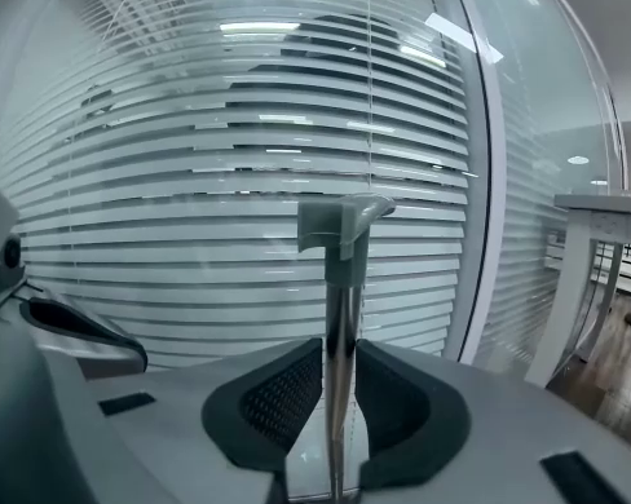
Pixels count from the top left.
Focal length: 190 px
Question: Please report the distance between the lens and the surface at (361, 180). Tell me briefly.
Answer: Looks like 19.1 centimeters.

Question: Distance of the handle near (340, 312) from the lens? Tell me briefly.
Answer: It's about 8.6 centimeters away.

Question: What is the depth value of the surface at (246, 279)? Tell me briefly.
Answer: Around 19.8 centimeters.

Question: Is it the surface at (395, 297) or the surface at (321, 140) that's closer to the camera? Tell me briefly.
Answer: The surface at (321, 140), by the look of it.

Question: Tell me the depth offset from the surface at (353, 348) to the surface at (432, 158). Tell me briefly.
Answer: Approximately 9.9 centimeters.

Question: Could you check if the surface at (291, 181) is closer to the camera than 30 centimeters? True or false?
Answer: True.

